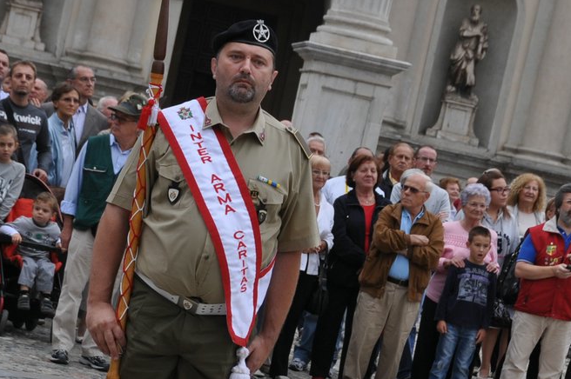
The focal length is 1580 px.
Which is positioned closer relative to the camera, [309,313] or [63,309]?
[63,309]

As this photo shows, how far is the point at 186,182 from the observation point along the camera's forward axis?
5.49 meters

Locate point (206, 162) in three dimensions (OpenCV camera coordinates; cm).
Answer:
(-27, -9, 550)

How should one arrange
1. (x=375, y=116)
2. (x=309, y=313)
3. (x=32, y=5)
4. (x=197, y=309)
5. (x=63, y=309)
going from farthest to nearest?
(x=32, y=5)
(x=375, y=116)
(x=309, y=313)
(x=63, y=309)
(x=197, y=309)

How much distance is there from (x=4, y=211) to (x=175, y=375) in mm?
7417

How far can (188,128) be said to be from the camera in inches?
219

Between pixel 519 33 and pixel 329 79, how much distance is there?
18.1 metres

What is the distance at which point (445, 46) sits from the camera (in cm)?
3454

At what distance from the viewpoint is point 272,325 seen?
564 cm

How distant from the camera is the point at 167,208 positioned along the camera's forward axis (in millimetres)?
5520

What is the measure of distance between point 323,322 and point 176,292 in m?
8.16

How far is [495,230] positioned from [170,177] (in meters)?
9.60

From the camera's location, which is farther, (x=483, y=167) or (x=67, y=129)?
(x=483, y=167)

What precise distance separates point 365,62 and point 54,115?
14.8 feet

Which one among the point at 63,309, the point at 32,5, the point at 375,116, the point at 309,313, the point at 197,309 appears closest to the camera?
the point at 197,309

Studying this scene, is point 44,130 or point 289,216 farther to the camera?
point 44,130

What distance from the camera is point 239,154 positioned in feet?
18.3

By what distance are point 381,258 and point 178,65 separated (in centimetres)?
2397

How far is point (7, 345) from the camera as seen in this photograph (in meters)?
12.0

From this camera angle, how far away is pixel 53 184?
1336 centimetres

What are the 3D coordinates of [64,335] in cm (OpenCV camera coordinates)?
(-163, 108, 1159)

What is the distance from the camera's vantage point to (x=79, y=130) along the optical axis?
1338 cm

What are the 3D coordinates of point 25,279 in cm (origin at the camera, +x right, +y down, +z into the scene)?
(-206, 71, 1242)
